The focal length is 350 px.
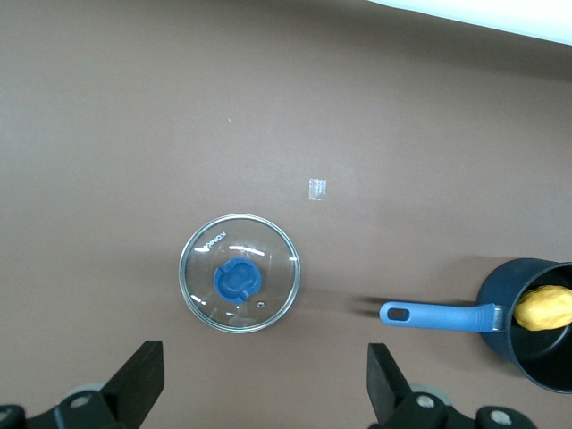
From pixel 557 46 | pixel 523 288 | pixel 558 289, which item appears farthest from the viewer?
pixel 557 46

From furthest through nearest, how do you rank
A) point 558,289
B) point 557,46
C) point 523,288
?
point 557,46, point 558,289, point 523,288

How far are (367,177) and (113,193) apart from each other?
363 mm

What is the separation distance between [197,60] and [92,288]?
356 mm

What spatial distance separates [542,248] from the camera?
0.519m

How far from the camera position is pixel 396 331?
0.511 meters

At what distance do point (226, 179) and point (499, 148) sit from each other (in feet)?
1.330

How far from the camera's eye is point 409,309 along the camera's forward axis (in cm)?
41.1

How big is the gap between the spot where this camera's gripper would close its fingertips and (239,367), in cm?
37.6

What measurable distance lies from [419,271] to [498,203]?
0.157m

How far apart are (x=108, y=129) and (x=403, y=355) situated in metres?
0.538

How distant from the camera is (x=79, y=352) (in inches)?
19.30

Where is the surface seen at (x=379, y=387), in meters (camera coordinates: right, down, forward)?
(0.034, 0.063, 0.128)

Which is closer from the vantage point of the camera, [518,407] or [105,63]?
[105,63]

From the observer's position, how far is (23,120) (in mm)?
478

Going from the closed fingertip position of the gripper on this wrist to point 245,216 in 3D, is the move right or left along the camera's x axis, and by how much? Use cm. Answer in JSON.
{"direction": "left", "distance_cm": 5.2}

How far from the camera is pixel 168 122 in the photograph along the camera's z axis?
48.8 centimetres

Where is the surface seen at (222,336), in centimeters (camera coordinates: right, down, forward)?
(-9.6, 17.1, 50.0)

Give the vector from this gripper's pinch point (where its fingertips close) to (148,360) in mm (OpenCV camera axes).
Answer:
(-45, -6, -29)

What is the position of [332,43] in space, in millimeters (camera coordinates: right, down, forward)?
(62, -252, 496)

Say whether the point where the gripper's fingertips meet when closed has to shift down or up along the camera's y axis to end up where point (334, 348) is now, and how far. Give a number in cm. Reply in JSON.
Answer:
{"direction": "down", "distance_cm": 12.8}

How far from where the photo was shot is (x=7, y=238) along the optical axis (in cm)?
48.1

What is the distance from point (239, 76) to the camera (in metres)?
0.491

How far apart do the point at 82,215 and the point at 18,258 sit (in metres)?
0.108

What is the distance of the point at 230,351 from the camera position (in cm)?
50.1

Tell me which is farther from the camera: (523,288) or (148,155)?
(148,155)

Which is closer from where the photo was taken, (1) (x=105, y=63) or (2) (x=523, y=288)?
(2) (x=523, y=288)
